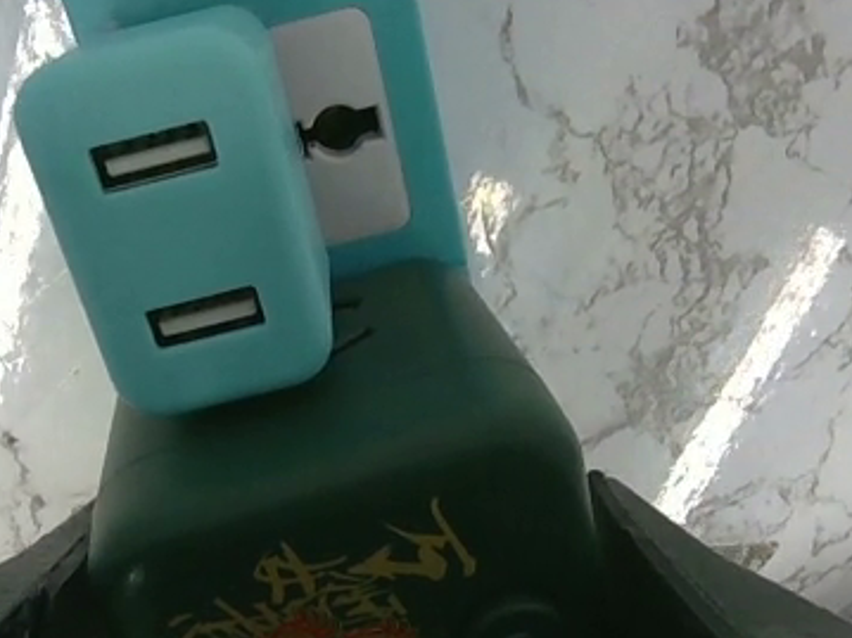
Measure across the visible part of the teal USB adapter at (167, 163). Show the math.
Real size ~ 4.1 cm
Edge pixels: (129, 32), (235, 399)
Apparent size = sqrt((235 - 129)**2 + (399 - 32)**2) = 382 px
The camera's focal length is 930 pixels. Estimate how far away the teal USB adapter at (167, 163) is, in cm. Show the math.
Depth = focal length * real size / apparent size = 930 * 4.1 / 382 = 10.0 cm
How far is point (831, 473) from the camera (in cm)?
21.8
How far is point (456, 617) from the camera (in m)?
0.105
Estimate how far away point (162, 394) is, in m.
0.108
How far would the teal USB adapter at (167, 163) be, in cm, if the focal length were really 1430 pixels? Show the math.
Depth = focal length * real size / apparent size = 1430 * 4.1 / 382 = 15.3 cm
